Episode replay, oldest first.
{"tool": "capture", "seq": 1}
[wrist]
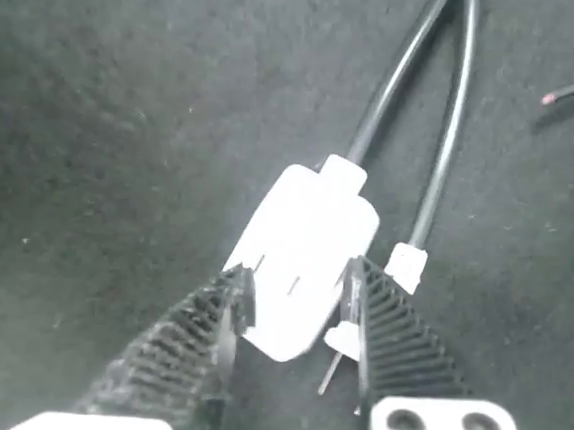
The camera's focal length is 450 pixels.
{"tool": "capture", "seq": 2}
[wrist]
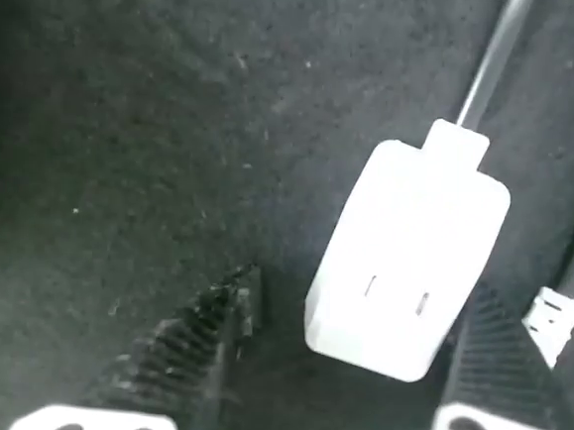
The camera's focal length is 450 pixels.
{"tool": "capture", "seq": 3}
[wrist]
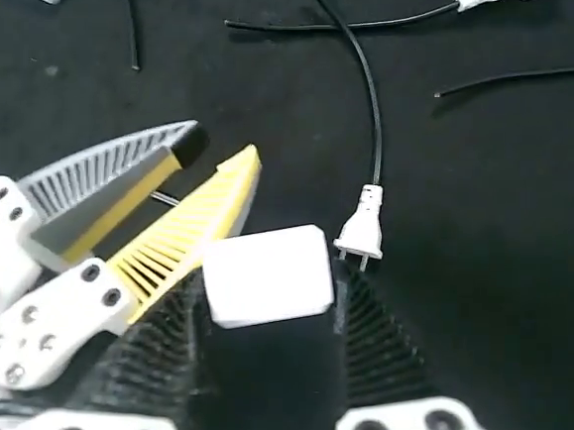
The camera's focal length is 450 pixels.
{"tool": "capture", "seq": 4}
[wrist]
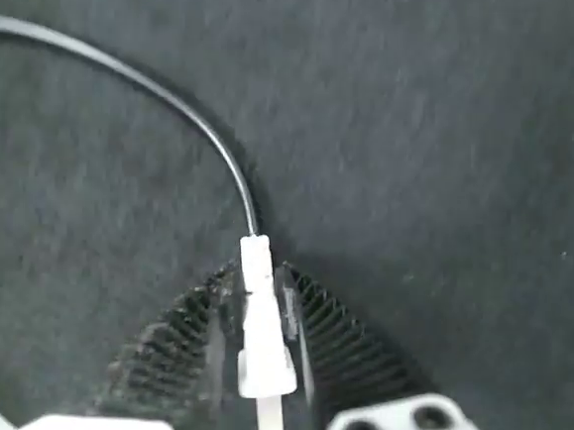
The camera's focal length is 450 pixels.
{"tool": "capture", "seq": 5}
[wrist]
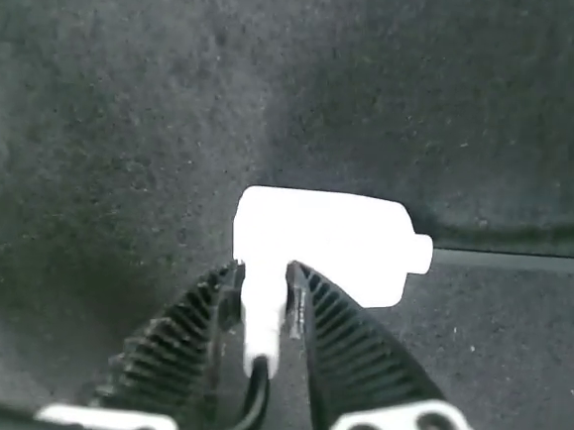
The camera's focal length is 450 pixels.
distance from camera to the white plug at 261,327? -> Approximately 12.0 cm.
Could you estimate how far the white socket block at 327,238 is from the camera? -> Approximately 13.1 cm.
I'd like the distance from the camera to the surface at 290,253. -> Approximately 13.1 cm.
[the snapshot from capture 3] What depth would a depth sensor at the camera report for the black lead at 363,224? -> Approximately 23.8 cm.
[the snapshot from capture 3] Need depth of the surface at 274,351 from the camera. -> Approximately 25.0 cm.
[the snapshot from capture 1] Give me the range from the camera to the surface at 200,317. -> Approximately 10.3 cm.
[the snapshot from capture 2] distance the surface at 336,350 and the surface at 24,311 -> Approximately 8.5 cm.
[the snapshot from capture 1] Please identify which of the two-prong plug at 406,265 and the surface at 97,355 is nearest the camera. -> The two-prong plug at 406,265.
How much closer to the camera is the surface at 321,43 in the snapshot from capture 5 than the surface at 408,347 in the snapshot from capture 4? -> 2.2 cm.
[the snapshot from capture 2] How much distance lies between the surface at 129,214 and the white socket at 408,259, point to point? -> Approximately 6.9 cm.
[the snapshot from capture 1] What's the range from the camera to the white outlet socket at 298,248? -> Approximately 12.4 cm.
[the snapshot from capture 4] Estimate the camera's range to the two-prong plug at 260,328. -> Approximately 11.8 cm.
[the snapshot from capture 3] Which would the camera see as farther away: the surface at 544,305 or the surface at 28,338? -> The surface at 544,305.
